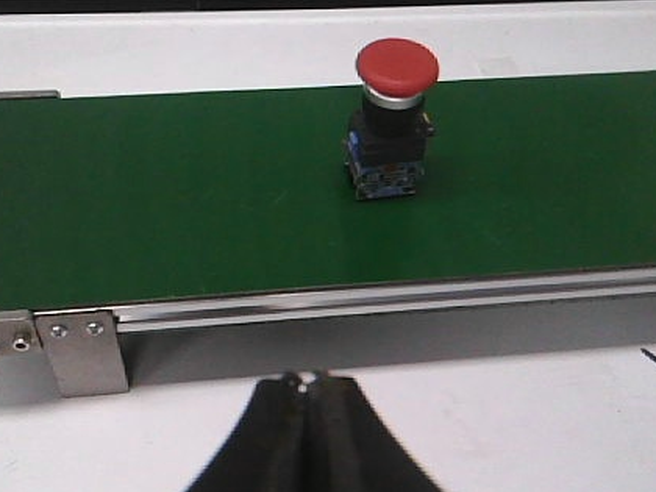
dist the red button at column 395, row 69 to pixel column 114, row 386 (metres): 0.210
proximity winner the red button at column 395, row 69 vs pixel column 414, row 328: red button at column 395, row 69
pixel column 352, row 242 z-depth (metres): 0.379
